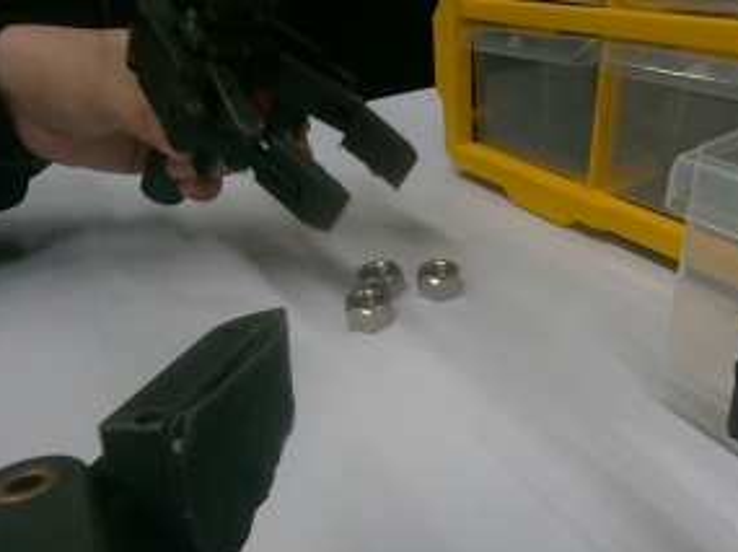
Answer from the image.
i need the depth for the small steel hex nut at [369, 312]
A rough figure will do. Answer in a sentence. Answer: Along the camera's viewing axis, the small steel hex nut at [369, 312] is 10 in out.
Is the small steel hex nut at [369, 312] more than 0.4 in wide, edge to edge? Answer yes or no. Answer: yes
